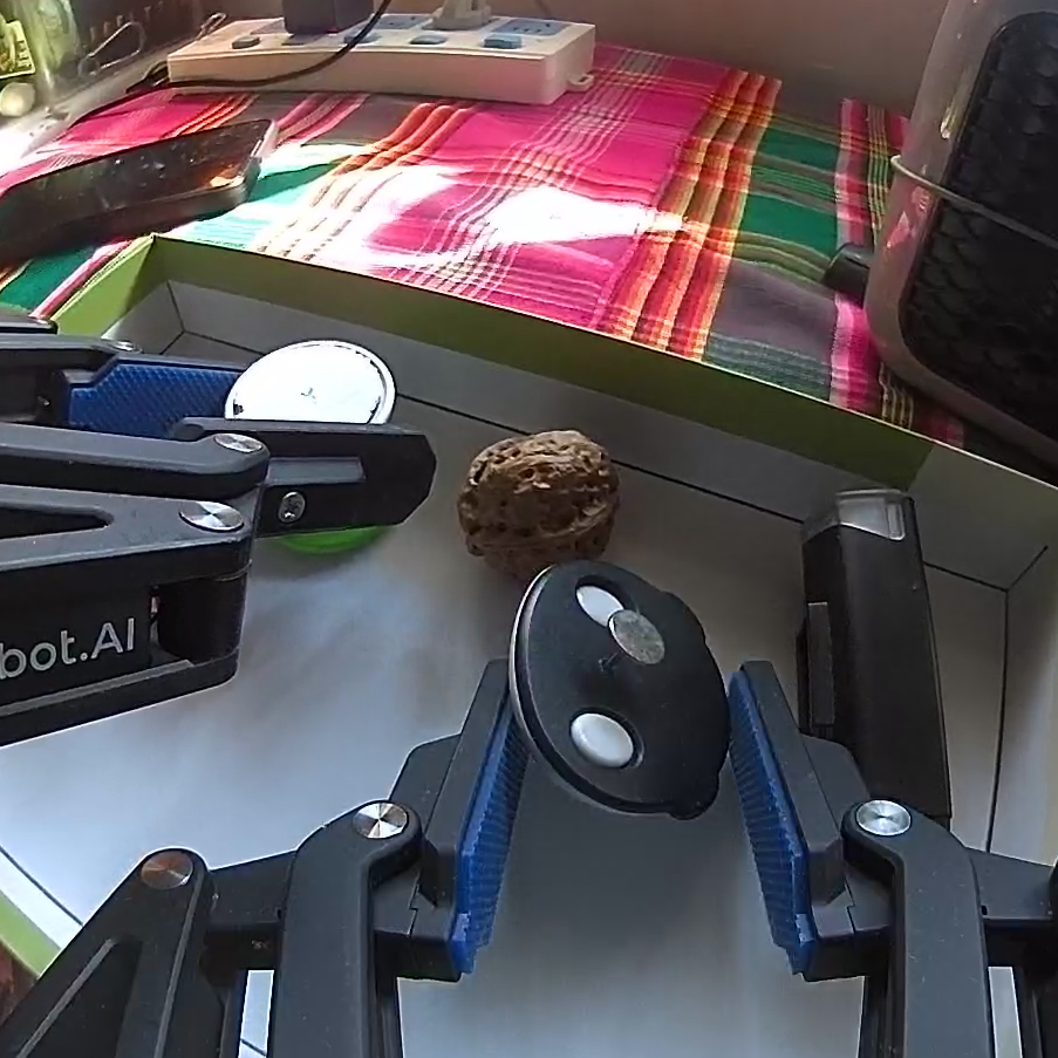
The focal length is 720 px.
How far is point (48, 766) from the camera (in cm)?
10.5
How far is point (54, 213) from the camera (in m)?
0.215
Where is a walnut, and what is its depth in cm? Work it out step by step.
Location: (539, 500)
Edges: (460, 527), (617, 479)
Size in pixels = √((617 - 460)² + (527 - 479)²) = 164 px
Physical size ≈ 3.0 cm
Depth = focal length × physical size / size in pixels = 720 × 3.0 / 164 = 13.2 cm
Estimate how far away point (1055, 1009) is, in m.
0.051
